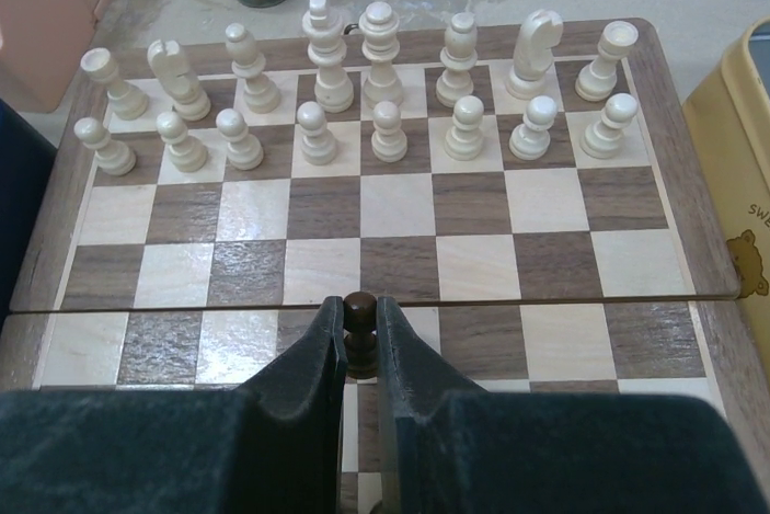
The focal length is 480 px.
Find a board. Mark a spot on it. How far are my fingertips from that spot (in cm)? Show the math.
Where the fingertips would meet: at (360, 307), depth ~ 15.0 cm
Board: at (567, 228), depth ~ 18.9 cm
Forward = object depth - fingertip depth = 18.9 - 15.0 = 3.9 cm
Right of the fingertips ~ 8.2 cm
Down from the fingertips ~ -2.7 cm
Straight-line distance = sqrt(forward**2 + right**2 + down**2) = sqrt(3.9**2 + 8.2**2 + (-2.7)**2) = 9.5 cm
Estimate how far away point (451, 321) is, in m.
0.178
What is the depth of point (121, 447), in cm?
3.1
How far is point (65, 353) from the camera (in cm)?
18.5
